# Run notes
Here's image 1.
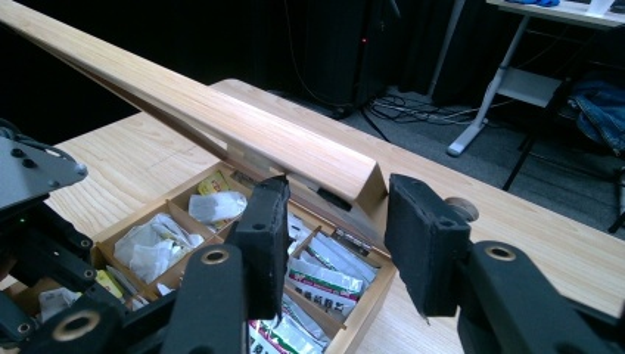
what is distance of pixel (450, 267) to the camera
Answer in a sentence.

It's roughly 0.07 m from the lens.

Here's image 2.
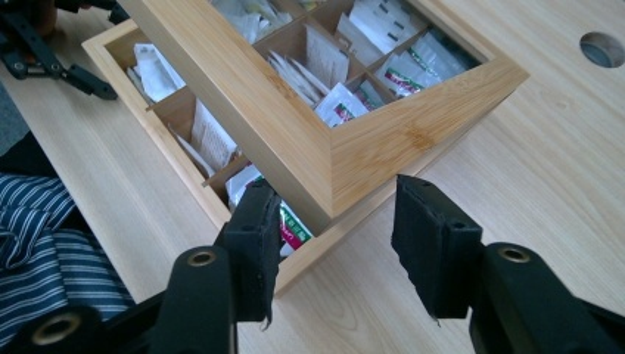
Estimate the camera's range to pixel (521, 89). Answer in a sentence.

I'd estimate 0.33 m.

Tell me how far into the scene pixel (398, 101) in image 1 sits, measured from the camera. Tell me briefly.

Looks like 2.27 m.

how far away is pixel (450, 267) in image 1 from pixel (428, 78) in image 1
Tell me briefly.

Straight line: 2.47 m.

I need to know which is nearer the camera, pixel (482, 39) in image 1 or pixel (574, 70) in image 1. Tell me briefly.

Pixel (574, 70) in image 1, by the look of it.

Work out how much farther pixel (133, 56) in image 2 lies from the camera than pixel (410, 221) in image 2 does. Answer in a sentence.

Pixel (133, 56) in image 2 is farther by 0.17 m.

